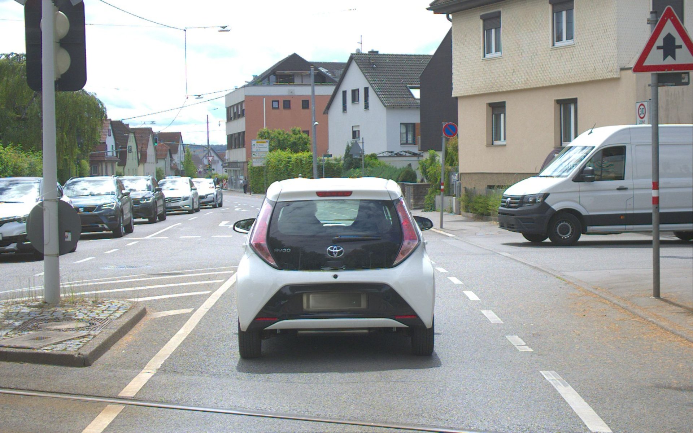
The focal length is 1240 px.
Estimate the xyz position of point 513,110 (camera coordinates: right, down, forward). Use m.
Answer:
(5.39, -3.21, 39.32)

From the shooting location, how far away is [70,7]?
13025mm

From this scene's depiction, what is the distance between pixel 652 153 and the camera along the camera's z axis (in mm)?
25815

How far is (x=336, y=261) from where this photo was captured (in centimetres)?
947

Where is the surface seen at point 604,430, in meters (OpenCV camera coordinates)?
(1.57, 1.31, 7.47)

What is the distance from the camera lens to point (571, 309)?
13931 mm

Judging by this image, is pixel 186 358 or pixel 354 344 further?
pixel 186 358

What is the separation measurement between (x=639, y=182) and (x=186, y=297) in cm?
1354

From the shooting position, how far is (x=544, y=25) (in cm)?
3689

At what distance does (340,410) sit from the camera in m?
8.22

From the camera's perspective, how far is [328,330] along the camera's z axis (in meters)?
9.37

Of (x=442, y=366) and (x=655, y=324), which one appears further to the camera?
(x=655, y=324)

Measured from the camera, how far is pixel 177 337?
38.0ft

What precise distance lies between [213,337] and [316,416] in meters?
3.61

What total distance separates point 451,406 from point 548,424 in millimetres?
717

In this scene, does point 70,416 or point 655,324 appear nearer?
point 70,416

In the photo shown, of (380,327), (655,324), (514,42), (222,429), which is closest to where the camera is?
(222,429)

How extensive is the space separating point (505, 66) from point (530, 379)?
3067cm

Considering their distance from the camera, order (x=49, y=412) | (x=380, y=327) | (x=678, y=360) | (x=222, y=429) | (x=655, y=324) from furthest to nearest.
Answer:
(x=655, y=324), (x=678, y=360), (x=380, y=327), (x=49, y=412), (x=222, y=429)

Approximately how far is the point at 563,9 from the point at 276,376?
2828 centimetres

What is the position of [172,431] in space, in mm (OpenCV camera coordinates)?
(-1050, 1336, 7575)

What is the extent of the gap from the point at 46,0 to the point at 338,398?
6.51 metres

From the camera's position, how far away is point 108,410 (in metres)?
8.24
